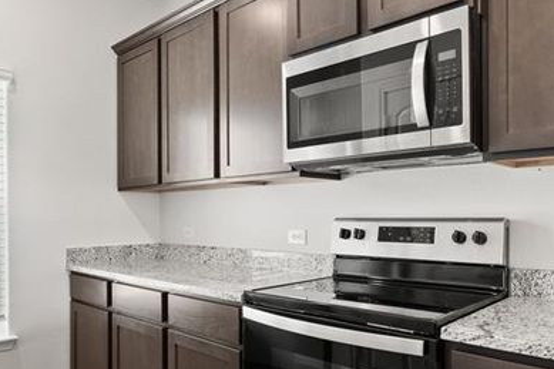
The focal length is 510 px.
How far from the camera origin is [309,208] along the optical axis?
8.74ft

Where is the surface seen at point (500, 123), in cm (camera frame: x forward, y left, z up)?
(161, -71, 19)

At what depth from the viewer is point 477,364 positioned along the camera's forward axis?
1310mm

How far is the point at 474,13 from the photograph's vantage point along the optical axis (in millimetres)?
1655

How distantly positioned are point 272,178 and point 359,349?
110 centimetres

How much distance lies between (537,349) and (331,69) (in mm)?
1237

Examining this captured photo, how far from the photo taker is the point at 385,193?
2.32 meters

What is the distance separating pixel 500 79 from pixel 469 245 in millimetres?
652

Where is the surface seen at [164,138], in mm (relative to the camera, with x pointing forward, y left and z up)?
(3092, 661, 256)

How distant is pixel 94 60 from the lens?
3407 mm

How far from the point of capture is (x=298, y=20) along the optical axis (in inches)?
85.0

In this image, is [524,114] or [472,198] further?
[472,198]

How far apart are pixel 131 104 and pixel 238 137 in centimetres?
110

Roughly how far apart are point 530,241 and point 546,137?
51 cm

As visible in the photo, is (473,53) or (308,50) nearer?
(473,53)

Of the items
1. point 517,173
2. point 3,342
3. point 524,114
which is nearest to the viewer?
point 524,114

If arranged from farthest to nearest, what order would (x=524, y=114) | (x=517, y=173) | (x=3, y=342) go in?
1. (x=3, y=342)
2. (x=517, y=173)
3. (x=524, y=114)

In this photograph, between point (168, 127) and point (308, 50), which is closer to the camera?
point (308, 50)

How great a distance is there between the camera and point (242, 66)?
2567 millimetres

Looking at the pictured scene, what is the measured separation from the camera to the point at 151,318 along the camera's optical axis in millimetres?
2486

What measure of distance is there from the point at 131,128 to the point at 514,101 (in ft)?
7.98

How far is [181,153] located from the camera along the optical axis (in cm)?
295

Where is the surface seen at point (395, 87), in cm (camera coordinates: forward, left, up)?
(180, -41, 33)
